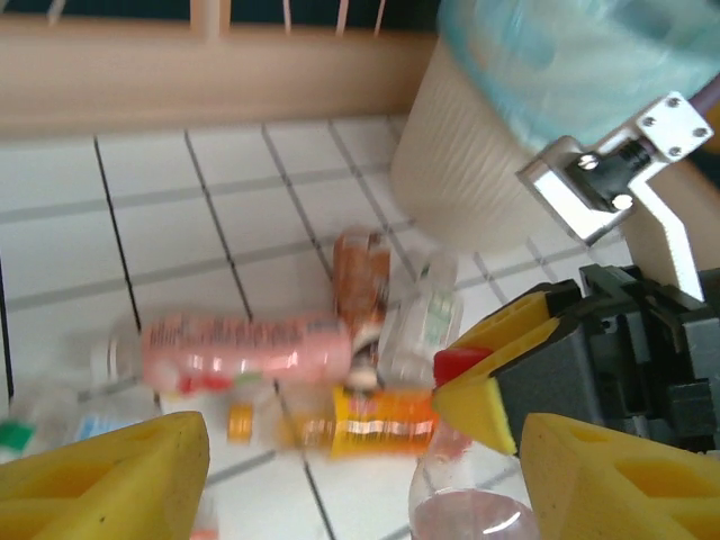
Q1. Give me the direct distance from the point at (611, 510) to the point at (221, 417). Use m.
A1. 0.369 metres

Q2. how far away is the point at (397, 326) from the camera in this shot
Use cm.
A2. 43.6 centimetres

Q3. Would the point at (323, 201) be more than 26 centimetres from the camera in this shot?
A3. Yes

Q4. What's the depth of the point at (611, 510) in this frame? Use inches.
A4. 2.5 inches

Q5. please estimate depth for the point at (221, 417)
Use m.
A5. 0.385 metres

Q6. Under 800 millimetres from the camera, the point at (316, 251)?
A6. Yes

